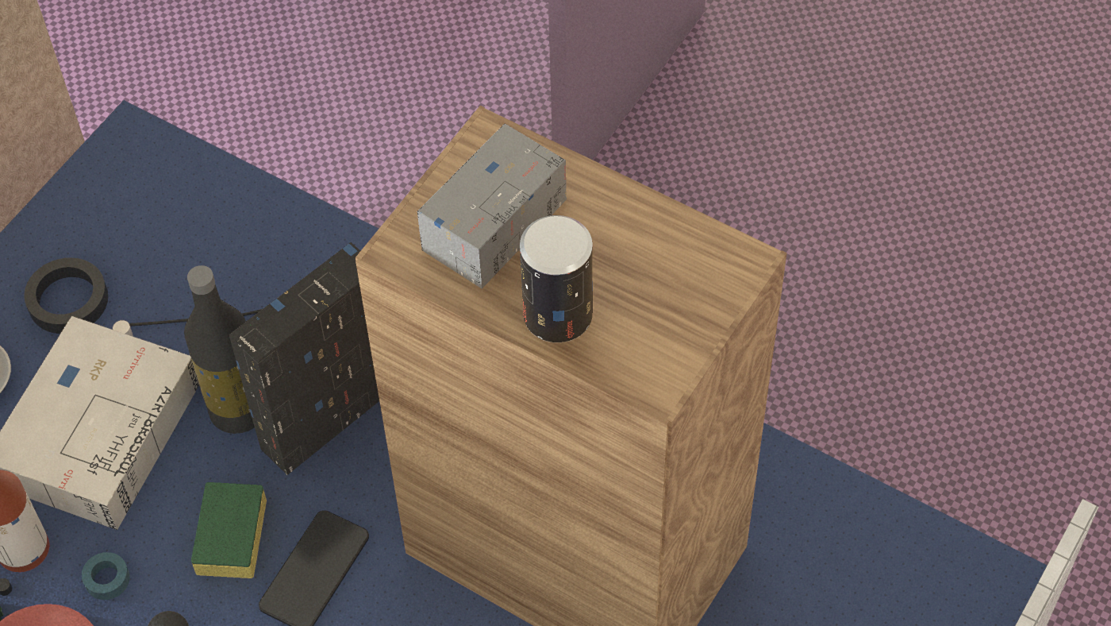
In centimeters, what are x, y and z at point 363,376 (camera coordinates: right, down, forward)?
(-24.2, 7.9, 254.8)

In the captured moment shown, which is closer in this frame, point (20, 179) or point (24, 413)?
point (24, 413)

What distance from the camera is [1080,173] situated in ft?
12.686

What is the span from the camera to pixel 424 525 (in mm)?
2400

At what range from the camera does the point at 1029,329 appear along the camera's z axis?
3675 millimetres

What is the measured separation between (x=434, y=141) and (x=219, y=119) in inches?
16.82

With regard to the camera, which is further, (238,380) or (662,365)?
(238,380)

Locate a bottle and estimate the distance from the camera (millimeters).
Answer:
(216, 353), 2444 millimeters

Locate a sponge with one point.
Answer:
(228, 530)

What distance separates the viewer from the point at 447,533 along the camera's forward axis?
2.377m

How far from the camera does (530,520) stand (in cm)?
221.5

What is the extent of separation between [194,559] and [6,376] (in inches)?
15.27

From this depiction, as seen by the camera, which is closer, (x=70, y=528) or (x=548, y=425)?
(x=548, y=425)

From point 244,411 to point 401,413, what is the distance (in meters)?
0.435

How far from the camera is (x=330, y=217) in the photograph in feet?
9.146

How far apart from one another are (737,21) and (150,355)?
6.091ft

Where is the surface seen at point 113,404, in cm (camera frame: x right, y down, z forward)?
(-55.5, 11.5, 255.1)

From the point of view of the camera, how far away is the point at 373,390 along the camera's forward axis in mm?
2593

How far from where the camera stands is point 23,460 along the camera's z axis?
2.509m
